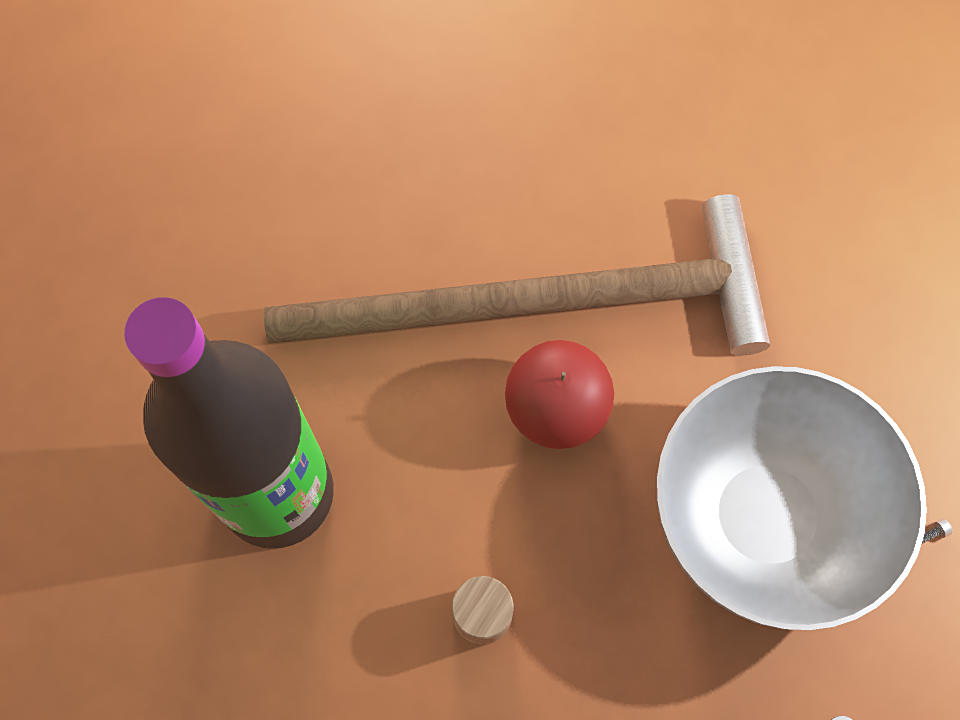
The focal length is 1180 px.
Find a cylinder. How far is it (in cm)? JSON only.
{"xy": [482, 610], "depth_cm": 72.1}
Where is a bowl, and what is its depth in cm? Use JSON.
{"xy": [791, 498], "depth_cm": 77.6}
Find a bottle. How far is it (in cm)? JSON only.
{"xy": [229, 427], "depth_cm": 56.8}
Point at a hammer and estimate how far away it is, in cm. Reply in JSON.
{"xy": [557, 294], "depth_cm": 80.1}
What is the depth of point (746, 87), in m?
0.883
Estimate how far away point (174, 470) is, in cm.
59.4
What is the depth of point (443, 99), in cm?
87.9
